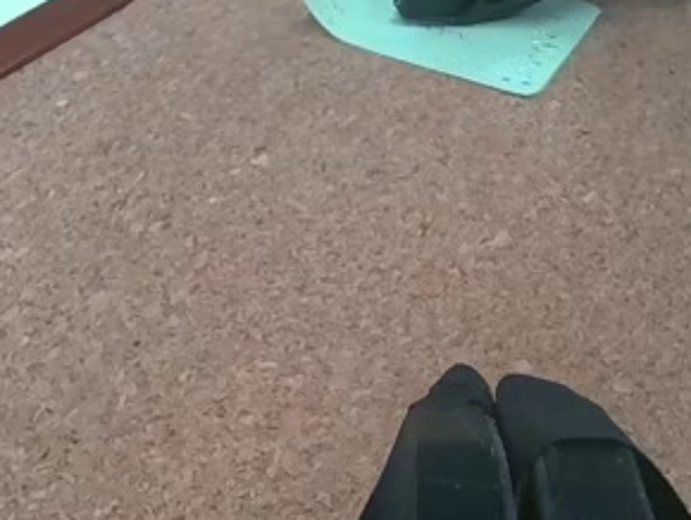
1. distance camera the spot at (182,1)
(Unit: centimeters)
28.2
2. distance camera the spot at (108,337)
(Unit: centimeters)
18.9
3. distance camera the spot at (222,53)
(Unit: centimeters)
26.1
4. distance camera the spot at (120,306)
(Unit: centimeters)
19.5
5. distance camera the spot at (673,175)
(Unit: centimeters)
21.6
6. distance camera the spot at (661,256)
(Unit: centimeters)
19.7
